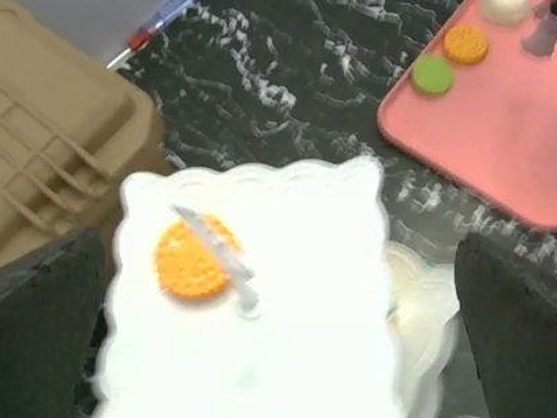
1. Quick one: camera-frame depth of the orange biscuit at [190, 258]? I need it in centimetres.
31.3 cm
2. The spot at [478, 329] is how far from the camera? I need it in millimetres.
132 mm
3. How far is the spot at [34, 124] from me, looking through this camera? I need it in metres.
0.423 m
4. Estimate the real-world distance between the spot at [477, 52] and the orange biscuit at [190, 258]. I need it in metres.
0.447 m
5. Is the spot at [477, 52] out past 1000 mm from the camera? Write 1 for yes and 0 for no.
0
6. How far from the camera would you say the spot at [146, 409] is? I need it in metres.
0.292 m
